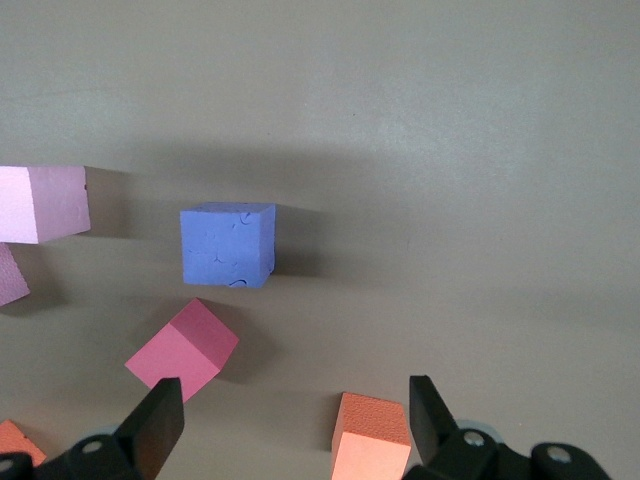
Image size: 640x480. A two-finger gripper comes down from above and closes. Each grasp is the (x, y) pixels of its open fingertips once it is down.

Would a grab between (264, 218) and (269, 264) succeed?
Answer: No

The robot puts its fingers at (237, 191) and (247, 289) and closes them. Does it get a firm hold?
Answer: Yes

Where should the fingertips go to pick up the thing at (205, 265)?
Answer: [[229, 289], [234, 187]]

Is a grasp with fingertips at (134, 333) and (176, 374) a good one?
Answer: Yes

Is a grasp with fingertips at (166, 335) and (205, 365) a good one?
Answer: No

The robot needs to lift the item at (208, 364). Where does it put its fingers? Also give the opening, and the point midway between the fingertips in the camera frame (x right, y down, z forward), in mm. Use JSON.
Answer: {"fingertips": [[152, 320], [218, 379]], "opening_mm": 81, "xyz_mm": [-124, 99, 351]}

